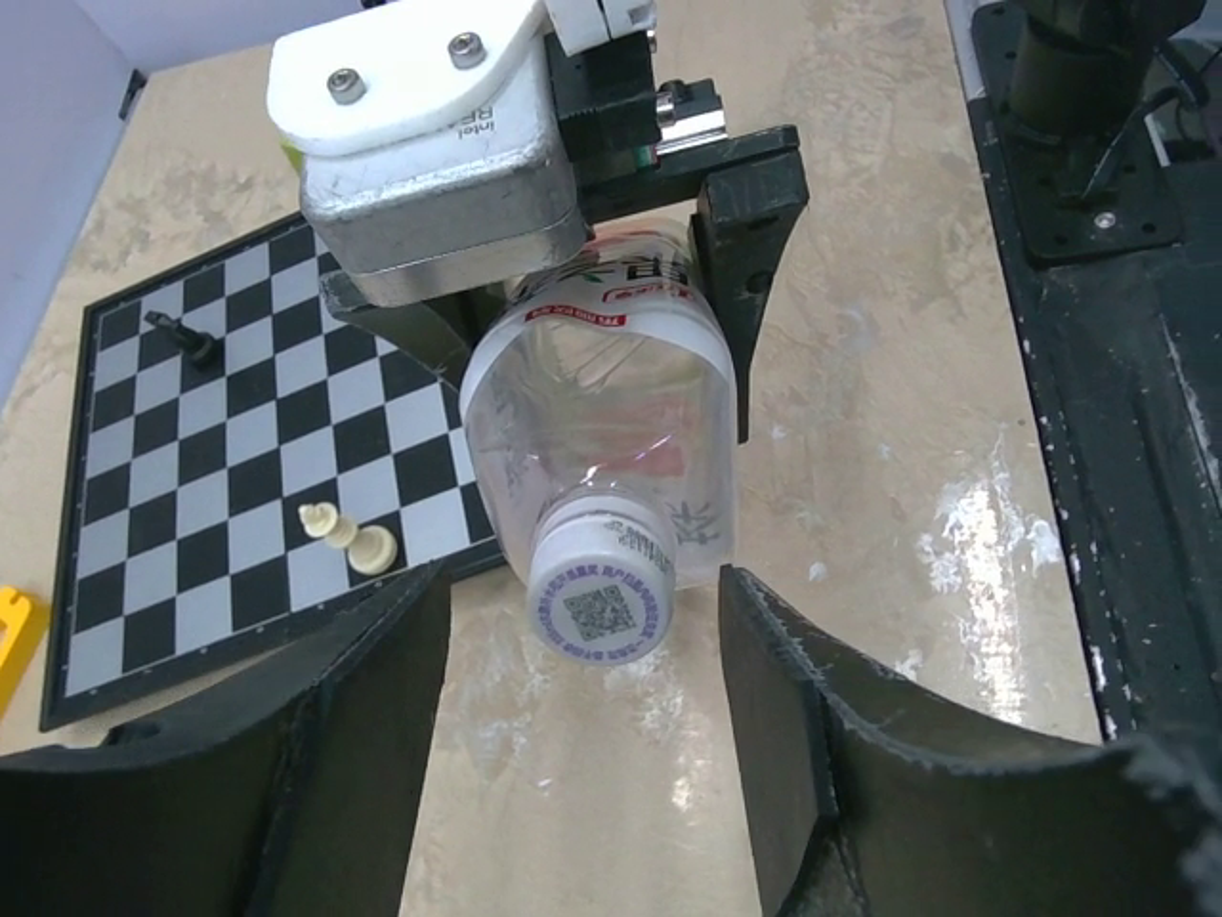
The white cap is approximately 28 mm in width.
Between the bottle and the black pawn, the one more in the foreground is the bottle.
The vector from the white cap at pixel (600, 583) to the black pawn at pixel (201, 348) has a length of 454 mm.
